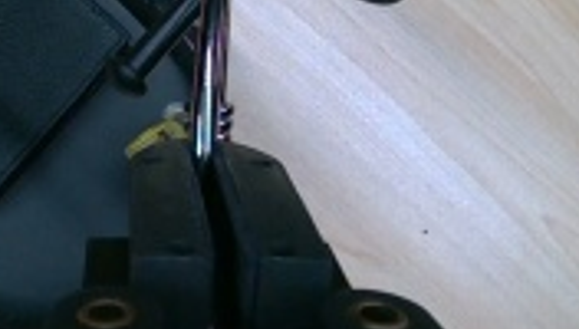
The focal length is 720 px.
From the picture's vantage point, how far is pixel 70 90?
0.274 m

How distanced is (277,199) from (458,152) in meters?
0.242

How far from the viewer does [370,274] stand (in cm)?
31.4

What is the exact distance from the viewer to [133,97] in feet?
0.962

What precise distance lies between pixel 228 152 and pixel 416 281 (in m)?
0.217

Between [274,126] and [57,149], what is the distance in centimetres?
9.2

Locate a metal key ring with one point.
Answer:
(212, 31)

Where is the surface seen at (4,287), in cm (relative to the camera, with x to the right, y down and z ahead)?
(-11.7, 5.1, 27.9)

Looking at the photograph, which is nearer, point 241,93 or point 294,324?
point 294,324

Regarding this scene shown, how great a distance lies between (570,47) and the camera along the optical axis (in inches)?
13.31

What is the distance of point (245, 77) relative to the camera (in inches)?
12.10

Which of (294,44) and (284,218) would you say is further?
(294,44)

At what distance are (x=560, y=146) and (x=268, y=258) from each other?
0.921 feet

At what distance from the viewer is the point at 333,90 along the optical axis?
31.5 centimetres

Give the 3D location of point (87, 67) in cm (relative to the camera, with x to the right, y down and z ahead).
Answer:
(-8.0, -3.9, 27.6)

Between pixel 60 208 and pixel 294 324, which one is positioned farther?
pixel 60 208

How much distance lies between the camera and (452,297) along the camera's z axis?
0.321 metres

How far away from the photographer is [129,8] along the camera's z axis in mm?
291
